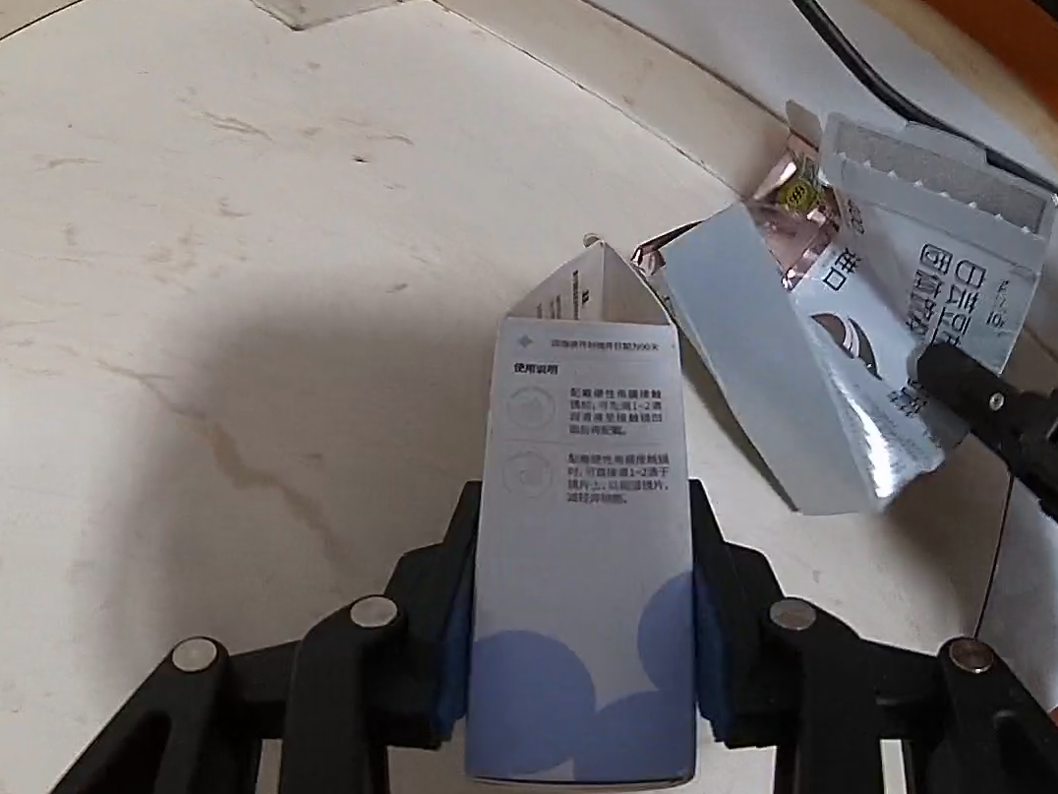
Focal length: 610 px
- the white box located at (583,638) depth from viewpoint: 0.08 m
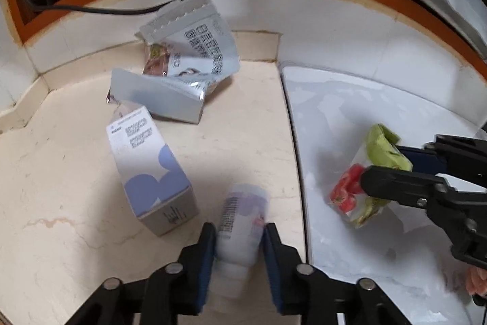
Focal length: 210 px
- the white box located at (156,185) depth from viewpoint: 0.10 m
